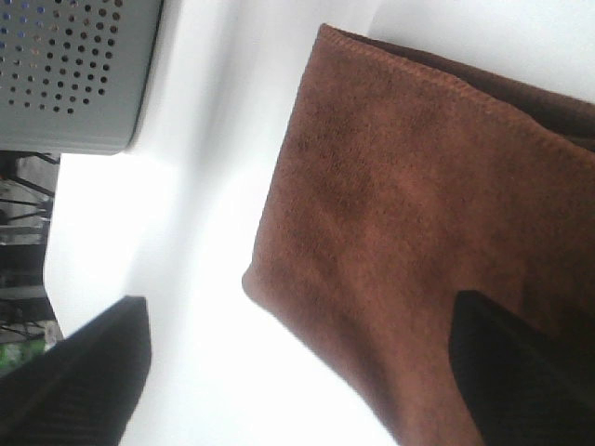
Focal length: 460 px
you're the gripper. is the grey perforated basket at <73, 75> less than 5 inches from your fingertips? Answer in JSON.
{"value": false}

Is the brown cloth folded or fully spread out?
The brown cloth is folded over.

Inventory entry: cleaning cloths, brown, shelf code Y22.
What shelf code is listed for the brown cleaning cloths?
Shelf code Y22

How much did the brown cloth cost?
The photo can't show that.

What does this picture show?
A brown cloth lies on a white surface near a grey object with rows of small holes, with two dark, blurry gripper fingertips at the bottom edge.

